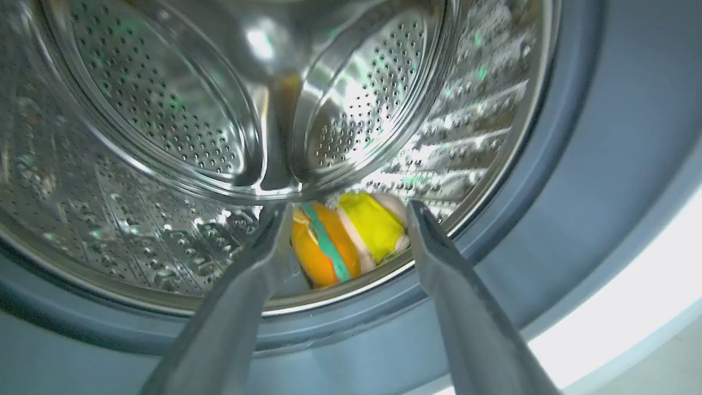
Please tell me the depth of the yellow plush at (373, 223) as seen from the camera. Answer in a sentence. That's 36cm.
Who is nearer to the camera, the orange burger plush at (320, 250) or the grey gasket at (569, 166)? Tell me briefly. The grey gasket, it seems.
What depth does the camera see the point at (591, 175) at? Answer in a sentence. I'd say 14cm.
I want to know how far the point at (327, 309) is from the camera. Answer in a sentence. It's about 24cm away.
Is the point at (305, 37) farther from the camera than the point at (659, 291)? yes
